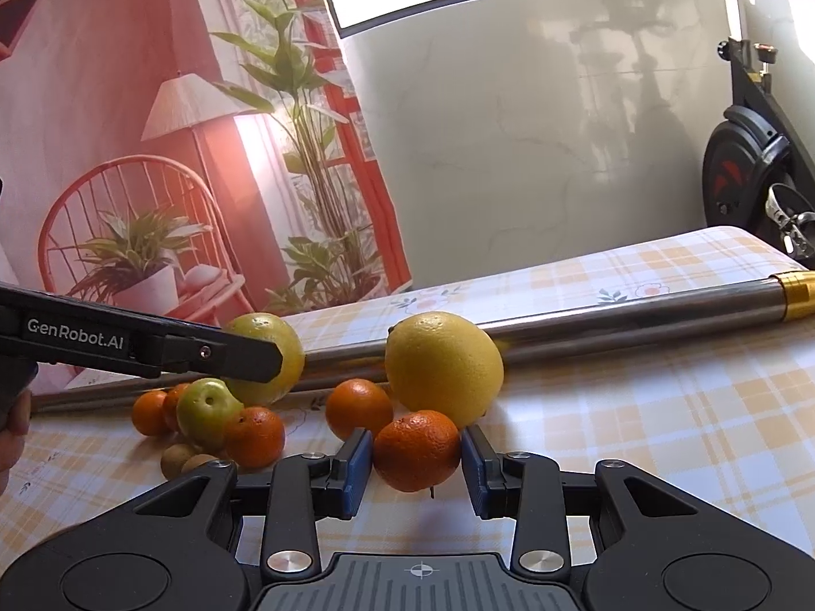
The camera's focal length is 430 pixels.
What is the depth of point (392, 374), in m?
0.21
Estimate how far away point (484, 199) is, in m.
1.27
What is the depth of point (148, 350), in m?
0.12
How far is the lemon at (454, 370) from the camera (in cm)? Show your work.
Real size ≈ 6.0 cm
Edge pixels: (386, 345), (500, 387)
Apparent size = √((500 - 386)² + (387 - 345)²) = 121 px
Distance = focal length × real size / apparent size = 430 × 6.0 / 121 = 21.3 cm
